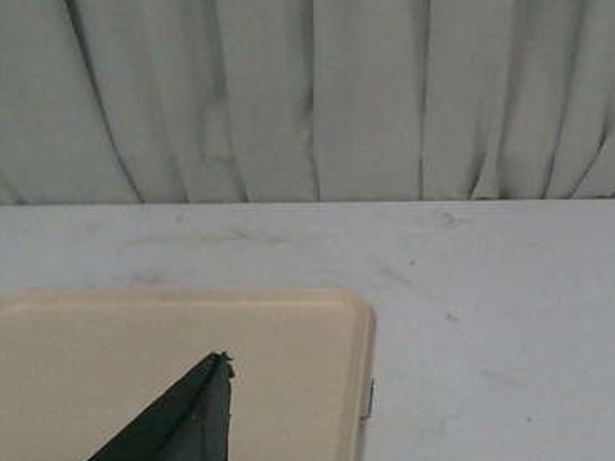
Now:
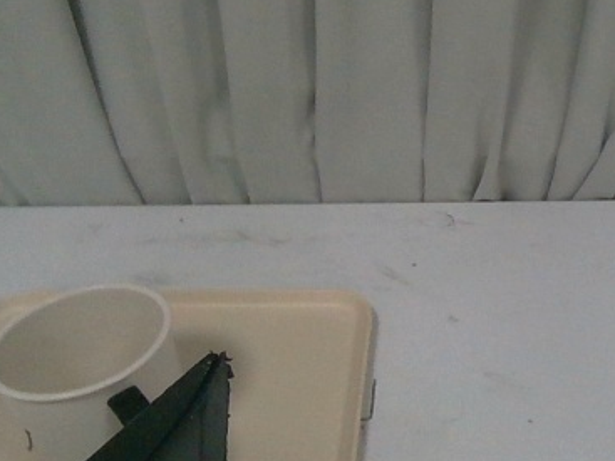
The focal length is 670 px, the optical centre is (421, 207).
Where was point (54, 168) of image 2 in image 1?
[51, 167]
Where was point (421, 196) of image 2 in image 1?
[419, 195]
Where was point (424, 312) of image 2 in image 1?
[423, 311]
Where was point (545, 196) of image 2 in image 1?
[543, 195]
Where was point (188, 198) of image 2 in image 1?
[186, 197]
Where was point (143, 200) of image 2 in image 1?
[140, 199]
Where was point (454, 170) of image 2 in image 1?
[453, 168]
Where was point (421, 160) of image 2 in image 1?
[419, 158]
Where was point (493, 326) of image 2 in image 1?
[491, 324]
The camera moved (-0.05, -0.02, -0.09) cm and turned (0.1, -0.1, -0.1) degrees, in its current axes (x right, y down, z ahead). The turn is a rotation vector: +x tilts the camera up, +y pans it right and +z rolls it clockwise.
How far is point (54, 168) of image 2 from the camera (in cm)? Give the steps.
Same point in image 1: (51, 167)
Lens distortion: small
With the camera's turn undone = (51, 167) rotated by (-0.1, 0.1, 0.1) degrees = (53, 168)
Shift in x = 53 − 54 = -1 px, too small to triangulate
Depth ≈ 62.7 cm
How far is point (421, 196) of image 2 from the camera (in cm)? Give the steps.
Same point in image 1: (419, 195)
Lens distortion: small
With the camera's turn undone = (419, 195) rotated by (-0.1, 0.1, 0.1) degrees = (420, 196)
Shift in x = 420 − 421 = -1 px, too small to triangulate
Depth ≈ 65.1 cm
